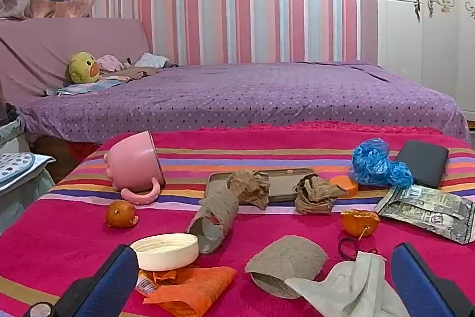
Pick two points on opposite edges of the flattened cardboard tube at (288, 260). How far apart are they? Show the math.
Real size ~ 5.7 cm
Edge pixels: (264, 291), (307, 238)
Size in the image = sqrt((307 - 264)**2 + (291 - 238)**2) = 68 px
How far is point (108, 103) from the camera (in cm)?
122.7
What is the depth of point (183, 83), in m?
1.551
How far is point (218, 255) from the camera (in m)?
0.283
